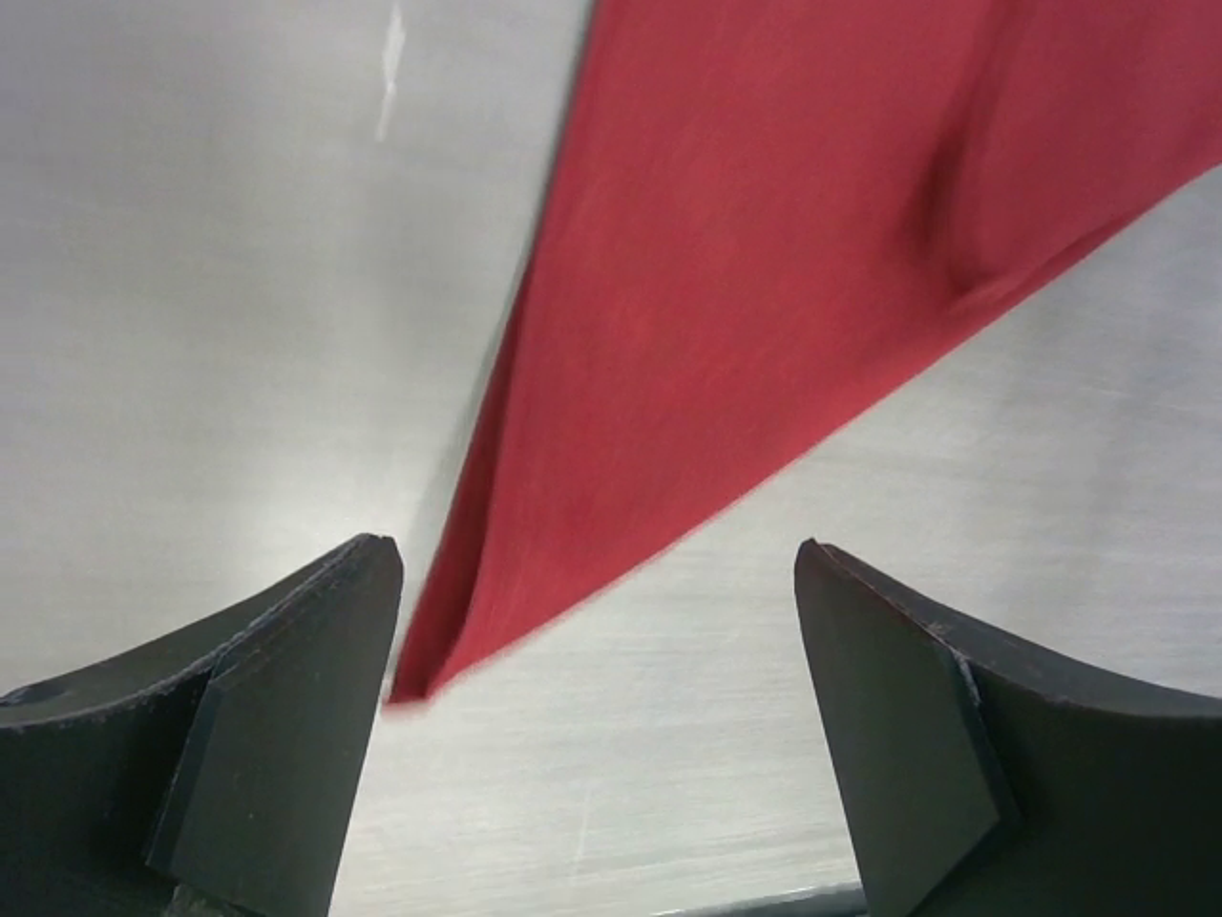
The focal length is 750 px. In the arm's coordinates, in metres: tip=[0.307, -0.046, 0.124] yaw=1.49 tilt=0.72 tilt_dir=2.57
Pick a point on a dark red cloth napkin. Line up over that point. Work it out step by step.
Dark red cloth napkin: pixel (804, 191)
Going straight down, the gripper lands at: (466, 435)
Error right in the picture ≈ 0.127 m
Error up in the picture ≈ 0.082 m
Picture right, in the arm's axes = (cos(yaw), sin(yaw)) = (cos(1.49), sin(1.49)) = (0.081, 0.997)
Picture up, in the arm's axes = (-sin(yaw), cos(yaw)) = (-0.997, 0.081)
Move = error right × picture right + error up × picture up = 0.127 × (0.081, 0.997) + 0.082 × (-0.997, 0.081) = (-0.071, 0.133) m
New position = tip + move = (0.307, -0.046) + (-0.071, 0.133) = (0.236, 0.087) m
Length of the move = √((-0.071)² + 0.133²) = 0.151 m
Already lined up (within 0.02 m)? 0.151 ≥ 0.02, so no
